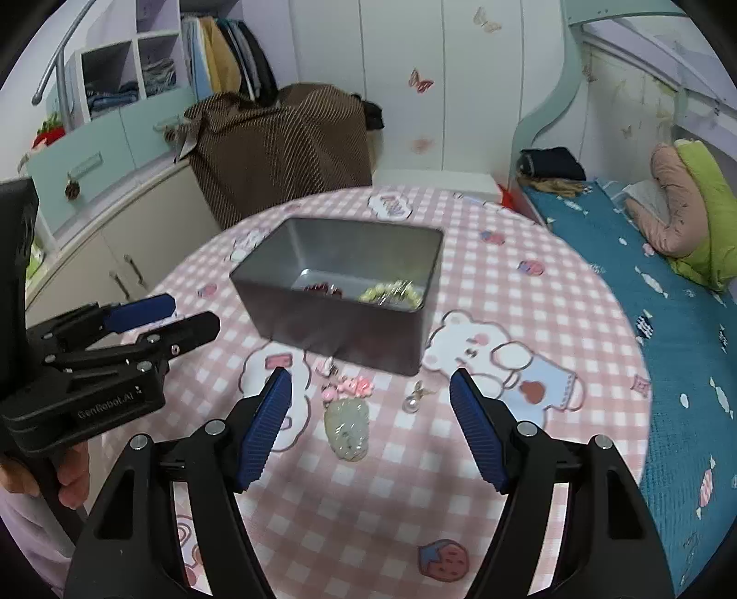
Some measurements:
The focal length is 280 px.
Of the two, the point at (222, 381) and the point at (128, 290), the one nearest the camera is the point at (222, 381).
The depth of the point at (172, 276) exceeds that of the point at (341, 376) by 0.123 m.
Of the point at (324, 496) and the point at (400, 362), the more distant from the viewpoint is the point at (400, 362).
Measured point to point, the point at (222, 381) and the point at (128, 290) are 0.696 m apart.
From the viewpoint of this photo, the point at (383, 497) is 0.137 m away.
